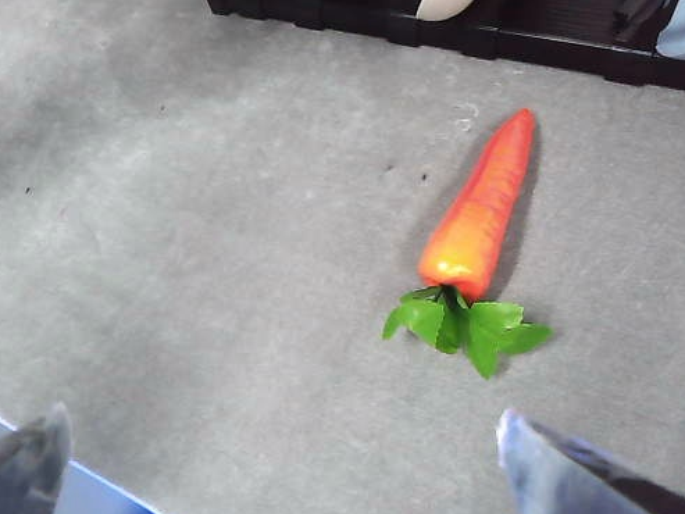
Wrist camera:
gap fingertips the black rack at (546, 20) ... 39.8 cm
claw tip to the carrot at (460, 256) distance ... 22.6 cm
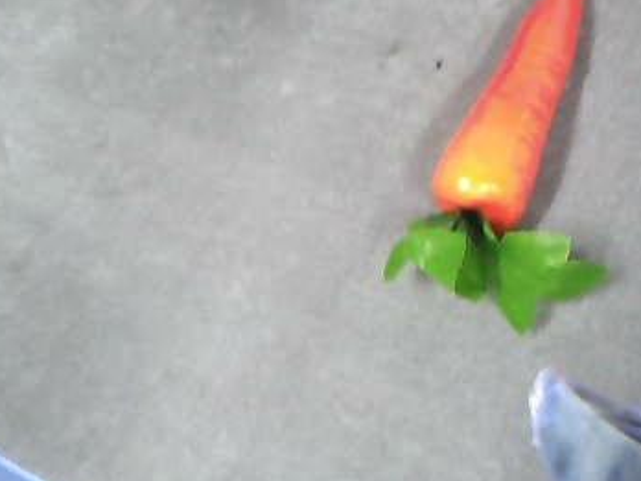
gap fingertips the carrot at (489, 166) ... 22.8 cm
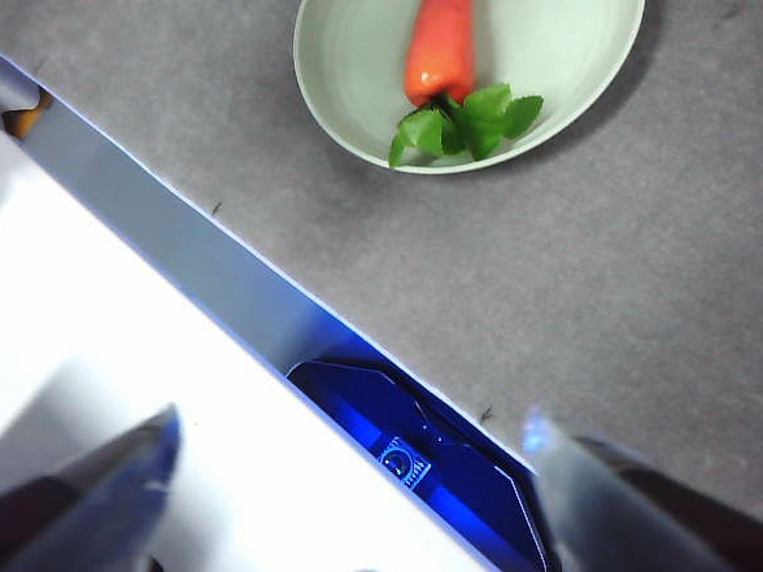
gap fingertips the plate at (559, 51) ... 28.6 cm
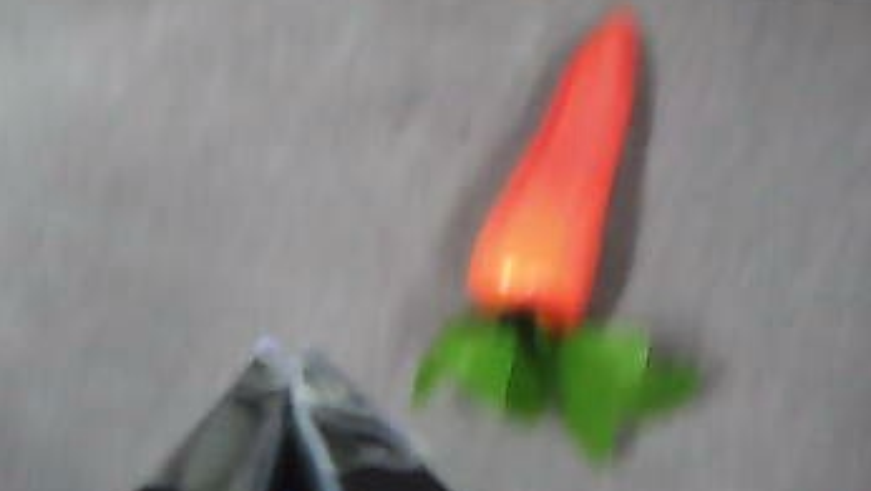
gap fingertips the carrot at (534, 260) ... 23.3 cm
